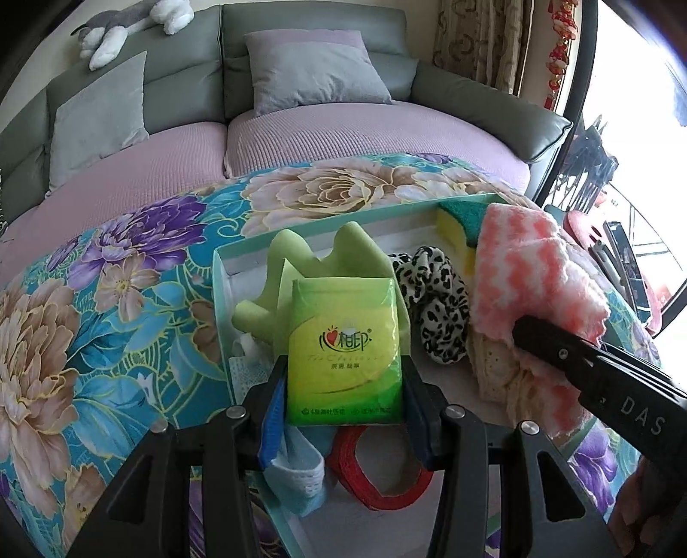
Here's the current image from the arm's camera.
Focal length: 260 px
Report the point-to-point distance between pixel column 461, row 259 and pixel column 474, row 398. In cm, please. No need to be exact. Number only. 12
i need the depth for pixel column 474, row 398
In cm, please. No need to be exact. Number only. 14
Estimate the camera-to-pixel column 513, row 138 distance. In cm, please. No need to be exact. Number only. 56
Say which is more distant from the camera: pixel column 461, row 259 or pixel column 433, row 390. pixel column 461, row 259
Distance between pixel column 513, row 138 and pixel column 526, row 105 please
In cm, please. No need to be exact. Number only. 17
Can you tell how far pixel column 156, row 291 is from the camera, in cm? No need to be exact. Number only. 18
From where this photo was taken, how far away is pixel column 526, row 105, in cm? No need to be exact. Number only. 52
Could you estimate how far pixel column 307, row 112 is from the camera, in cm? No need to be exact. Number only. 52
